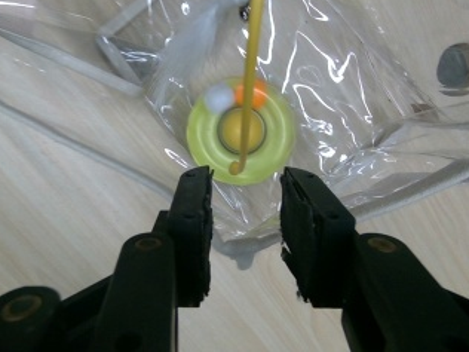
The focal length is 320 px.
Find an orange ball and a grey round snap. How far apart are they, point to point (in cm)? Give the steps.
Orange ball: at (261, 91), depth ≈ 26.4 cm
Grey round snap: at (460, 64), depth ≈ 31.9 cm
Gap in the image plane ≈ 21.0 cm
Depth gap = 31.9 - 26.4 = 5.5 cm
Distance = sqrt(gap in the image plane^2 + depth gap^2) = sqrt(21.0^2 + 5.5^2) = 21.7 cm
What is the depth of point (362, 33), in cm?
30.4
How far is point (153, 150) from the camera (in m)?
0.301
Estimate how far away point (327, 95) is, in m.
0.311
